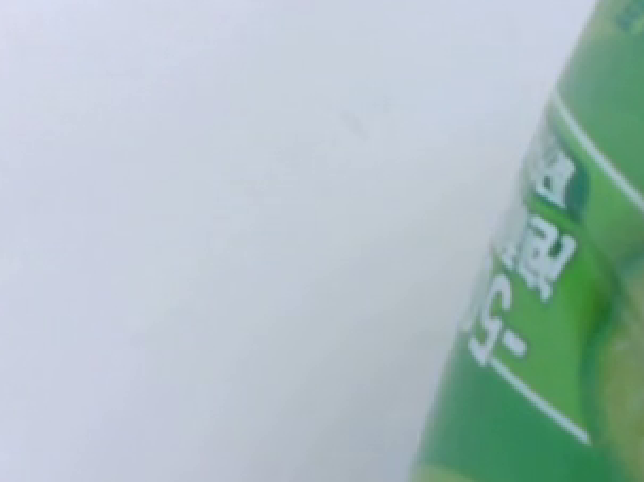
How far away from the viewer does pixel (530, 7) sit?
312 mm

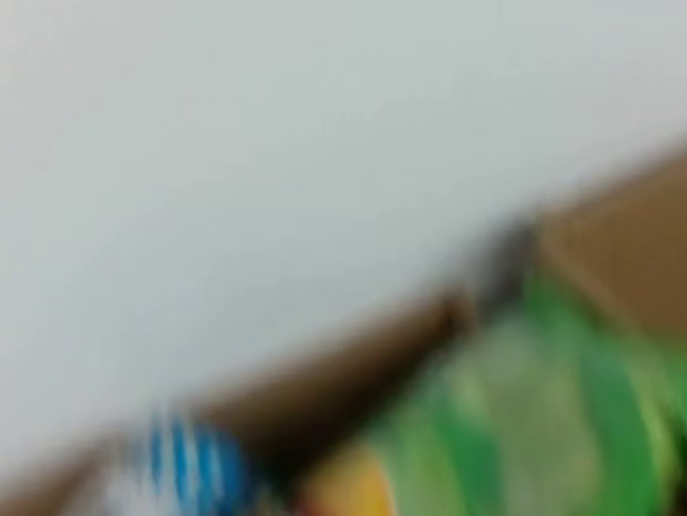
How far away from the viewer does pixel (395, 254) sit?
471 mm

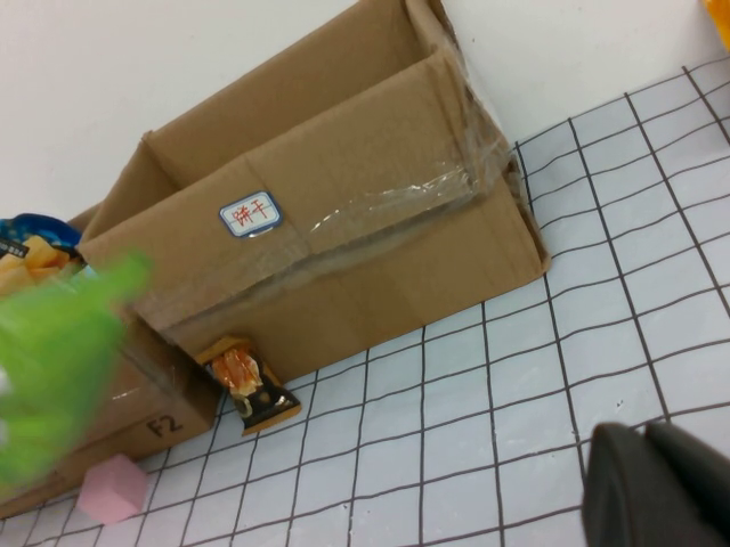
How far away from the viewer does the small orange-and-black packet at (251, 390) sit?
530 mm

